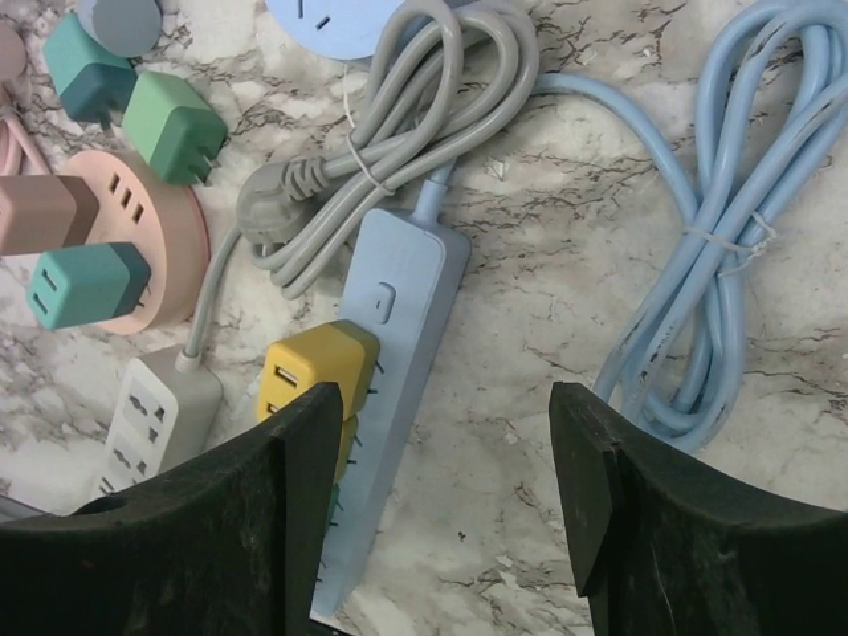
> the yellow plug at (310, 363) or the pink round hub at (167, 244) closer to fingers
yellow plug
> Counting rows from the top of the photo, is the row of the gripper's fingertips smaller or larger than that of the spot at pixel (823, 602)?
smaller
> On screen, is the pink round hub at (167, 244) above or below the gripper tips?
above
